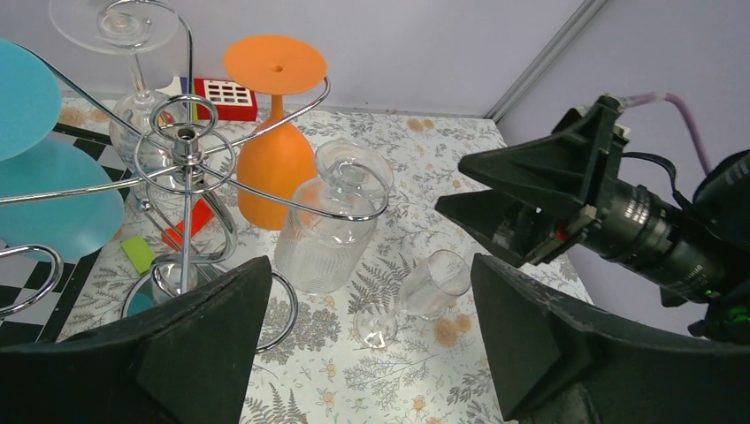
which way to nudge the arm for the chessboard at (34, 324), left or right For the chessboard, it's left.
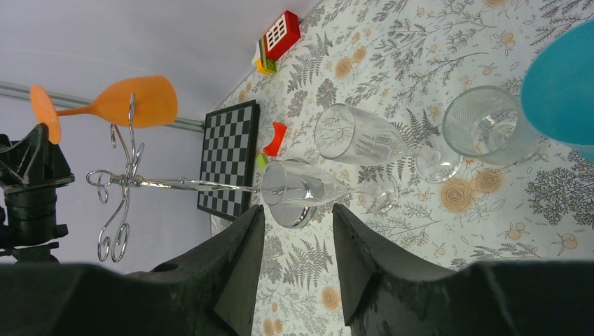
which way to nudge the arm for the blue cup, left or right For the blue cup, it's right.
